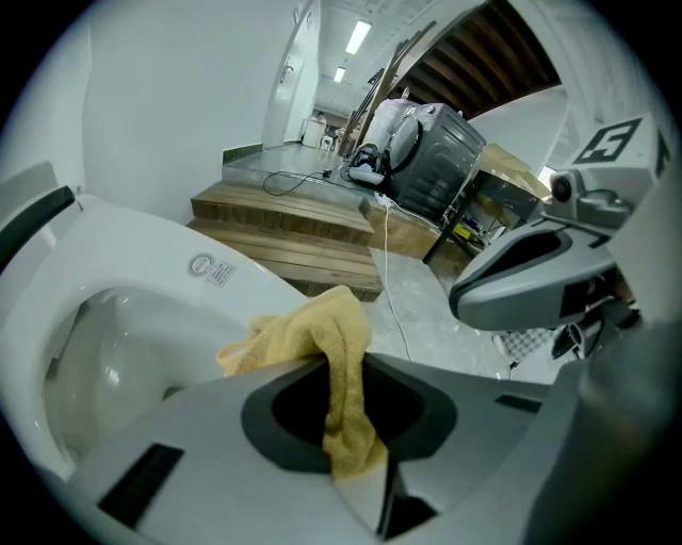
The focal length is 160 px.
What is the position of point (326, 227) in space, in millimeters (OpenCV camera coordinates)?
(-80, -250, 835)

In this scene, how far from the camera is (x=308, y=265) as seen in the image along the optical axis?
2.228 feet

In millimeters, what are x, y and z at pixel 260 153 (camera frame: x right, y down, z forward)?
(-800, -1191, 1268)

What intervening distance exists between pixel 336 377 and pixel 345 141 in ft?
15.40

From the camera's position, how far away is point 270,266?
605mm

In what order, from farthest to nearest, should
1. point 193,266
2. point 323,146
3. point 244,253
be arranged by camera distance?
point 323,146 → point 244,253 → point 193,266

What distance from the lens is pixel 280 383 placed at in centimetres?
6.1

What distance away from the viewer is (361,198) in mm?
1067

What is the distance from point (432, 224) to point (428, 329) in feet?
2.86

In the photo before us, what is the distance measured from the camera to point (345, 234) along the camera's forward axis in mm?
881

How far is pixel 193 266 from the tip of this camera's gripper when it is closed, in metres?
0.16

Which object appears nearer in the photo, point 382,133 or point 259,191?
point 259,191

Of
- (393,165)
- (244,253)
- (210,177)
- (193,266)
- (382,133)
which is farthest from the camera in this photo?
(382,133)

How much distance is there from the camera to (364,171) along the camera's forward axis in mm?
1182

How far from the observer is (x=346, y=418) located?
0.08 metres

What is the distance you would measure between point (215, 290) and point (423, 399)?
163 mm

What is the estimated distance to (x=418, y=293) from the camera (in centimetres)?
96.6

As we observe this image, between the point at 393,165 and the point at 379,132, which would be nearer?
the point at 393,165

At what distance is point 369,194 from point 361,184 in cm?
21.7

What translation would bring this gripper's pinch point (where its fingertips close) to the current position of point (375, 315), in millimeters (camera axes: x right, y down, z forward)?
(151, 143, 621)

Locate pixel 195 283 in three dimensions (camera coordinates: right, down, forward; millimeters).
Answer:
(-132, 9, 116)

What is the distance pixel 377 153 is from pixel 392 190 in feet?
2.09

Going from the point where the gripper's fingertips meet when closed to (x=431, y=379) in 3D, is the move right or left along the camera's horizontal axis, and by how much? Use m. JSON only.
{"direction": "right", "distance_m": 0.033}

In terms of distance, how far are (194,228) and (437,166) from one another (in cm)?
158.2

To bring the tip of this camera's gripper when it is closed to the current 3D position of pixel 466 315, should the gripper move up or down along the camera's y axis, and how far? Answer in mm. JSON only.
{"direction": "up", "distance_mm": 29}

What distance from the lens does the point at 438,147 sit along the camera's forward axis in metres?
0.86
